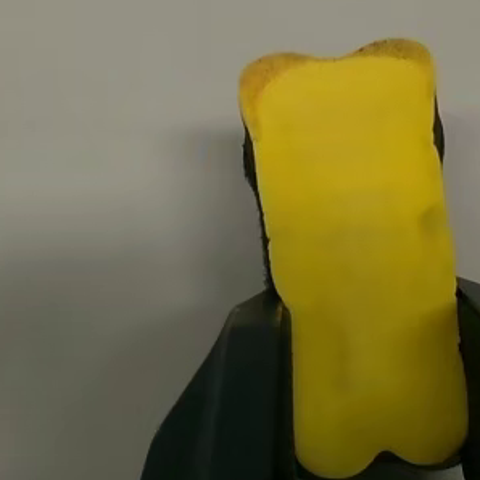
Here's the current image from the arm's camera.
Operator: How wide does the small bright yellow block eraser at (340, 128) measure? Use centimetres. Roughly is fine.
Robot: 3 cm
